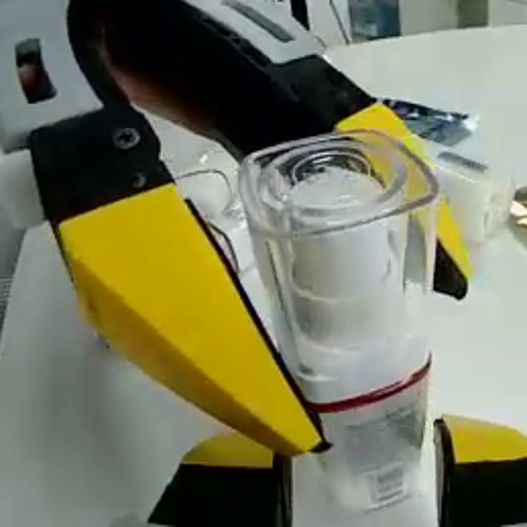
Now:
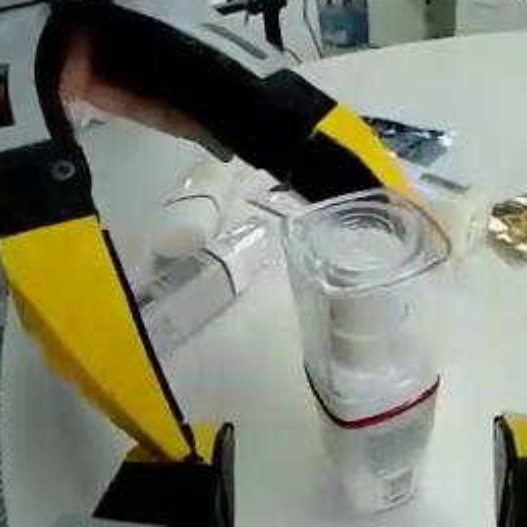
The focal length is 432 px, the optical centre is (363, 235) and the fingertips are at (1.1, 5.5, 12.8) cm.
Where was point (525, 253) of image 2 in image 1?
out of view
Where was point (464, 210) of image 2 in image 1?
[483, 191]
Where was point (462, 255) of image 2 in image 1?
[481, 239]
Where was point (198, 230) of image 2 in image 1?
[208, 204]
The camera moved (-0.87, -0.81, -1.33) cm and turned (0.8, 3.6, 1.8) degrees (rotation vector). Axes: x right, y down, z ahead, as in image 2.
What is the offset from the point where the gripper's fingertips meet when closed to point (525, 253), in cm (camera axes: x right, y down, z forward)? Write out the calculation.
In image 1: out of view, so can't triangulate
Depth by eye ≈ 25.7 cm
Right of the camera ≈ 10.2 cm
Down from the camera ≈ 1.1 cm
From the fingertips = (right, down, depth) - fingertips = (10.2, 1.1, 25.7) - (1.1, 5.5, 12.8) = (9.1, -4.4, 12.9) cm
Is that point where the fingertips would close? no
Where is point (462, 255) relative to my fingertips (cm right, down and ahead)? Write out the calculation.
In image 1: (481, 239)
Lens distortion: too large to triangulate
Depth by eye ≈ 26.0 cm
Right of the camera = (x - centre x) × depth / focal length = (462 - 363) × 26.0 / 432 = 6.0 cm
Down from the camera = (y - centre y) × depth / focal length = (255 - 235) × 26.0 / 432 = 1.2 cm
From the fingertips = (right, down, depth) - fingertips = (6.0, 1.2, 26.0) - (1.1, 5.5, 12.8) = (4.9, -4.3, 13.2) cm
Is that point where the fingertips would close? no
